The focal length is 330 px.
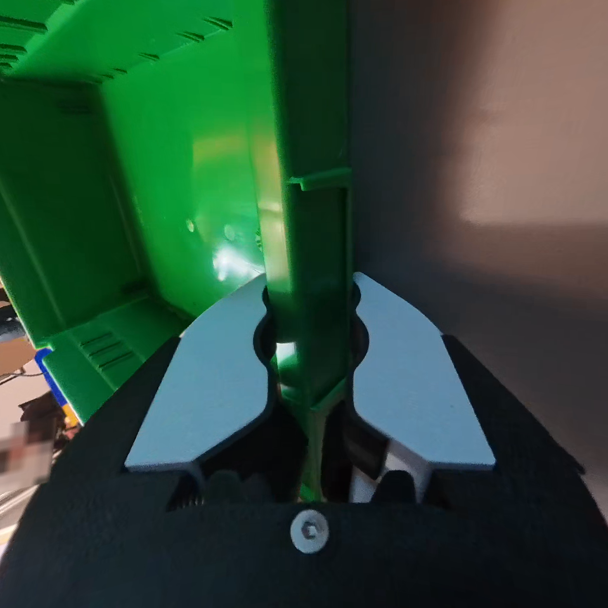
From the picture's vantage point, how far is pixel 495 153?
9.3cm

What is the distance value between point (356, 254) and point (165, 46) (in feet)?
0.45

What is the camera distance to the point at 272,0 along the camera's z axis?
6.9cm

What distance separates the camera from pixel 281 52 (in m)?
0.07

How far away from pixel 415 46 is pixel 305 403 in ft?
0.39

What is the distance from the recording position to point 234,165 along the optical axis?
16.9 centimetres

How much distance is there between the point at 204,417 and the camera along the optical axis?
0.07m

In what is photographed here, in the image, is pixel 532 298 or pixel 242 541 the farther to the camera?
pixel 532 298

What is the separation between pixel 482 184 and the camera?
3.86 inches

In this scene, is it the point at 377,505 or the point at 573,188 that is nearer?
the point at 377,505

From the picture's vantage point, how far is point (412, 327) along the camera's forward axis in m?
0.10

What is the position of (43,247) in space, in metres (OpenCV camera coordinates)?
(-0.211, -0.045, 0.277)

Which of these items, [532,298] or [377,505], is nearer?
[377,505]

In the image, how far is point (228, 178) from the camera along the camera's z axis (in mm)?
176

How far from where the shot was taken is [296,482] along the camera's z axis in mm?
118

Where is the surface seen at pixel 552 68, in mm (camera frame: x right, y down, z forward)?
(60, -57, 78)

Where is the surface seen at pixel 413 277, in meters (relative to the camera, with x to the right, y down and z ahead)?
(0.042, -0.010, 0.127)

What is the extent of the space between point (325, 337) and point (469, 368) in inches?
1.90

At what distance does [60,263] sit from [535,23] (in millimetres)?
337

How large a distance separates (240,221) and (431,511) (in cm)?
16.3

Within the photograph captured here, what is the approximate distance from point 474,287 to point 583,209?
3.6cm
